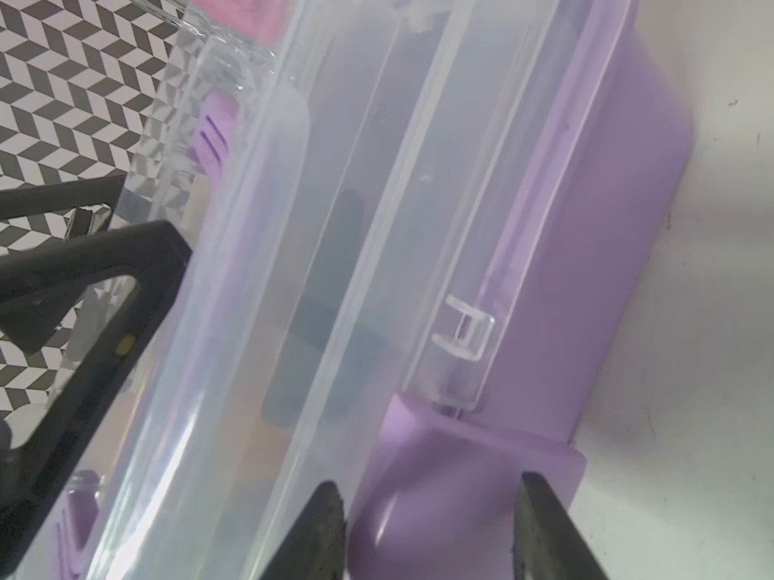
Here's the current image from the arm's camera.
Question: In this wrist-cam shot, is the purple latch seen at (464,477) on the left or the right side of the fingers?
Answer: right

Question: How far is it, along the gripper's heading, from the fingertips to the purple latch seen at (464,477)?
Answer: about 0.006 meters

